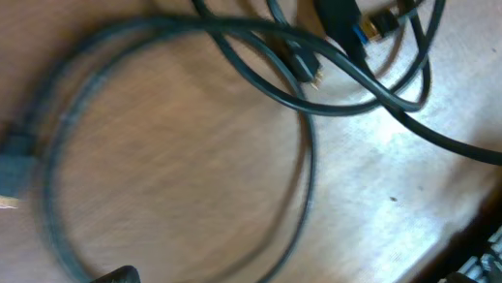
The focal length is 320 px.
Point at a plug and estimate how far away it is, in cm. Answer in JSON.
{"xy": [12, 163], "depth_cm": 13.5}
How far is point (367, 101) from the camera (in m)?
0.211
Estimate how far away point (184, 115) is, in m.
0.163
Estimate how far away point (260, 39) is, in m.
0.169
